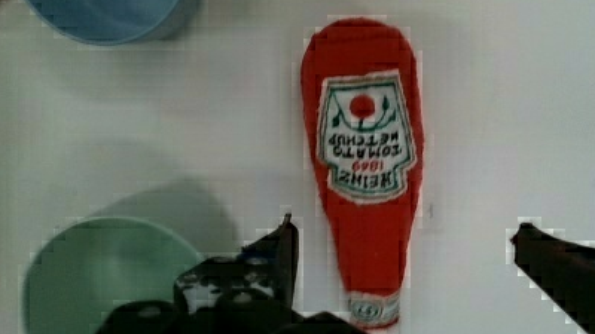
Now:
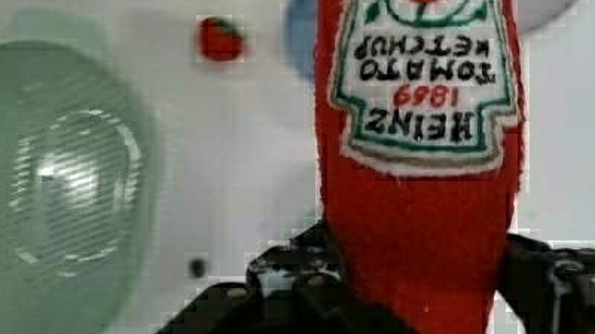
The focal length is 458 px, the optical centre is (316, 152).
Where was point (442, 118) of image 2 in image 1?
moved
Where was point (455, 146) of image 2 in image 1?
moved
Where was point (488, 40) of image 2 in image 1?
moved
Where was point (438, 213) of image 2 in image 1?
moved
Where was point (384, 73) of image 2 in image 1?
moved
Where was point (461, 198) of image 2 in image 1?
moved
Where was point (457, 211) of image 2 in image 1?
moved
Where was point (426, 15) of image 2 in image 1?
moved
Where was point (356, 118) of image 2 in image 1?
moved
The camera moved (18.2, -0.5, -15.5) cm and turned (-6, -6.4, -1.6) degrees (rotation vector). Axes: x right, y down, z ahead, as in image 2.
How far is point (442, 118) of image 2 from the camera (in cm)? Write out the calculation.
Same point in image 1: it moved, so can't triangulate
Depth by eye ≈ 12.9 cm
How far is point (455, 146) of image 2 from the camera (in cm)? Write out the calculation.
Same point in image 1: it moved, so can't triangulate
Depth by eye ≈ 13.0 cm
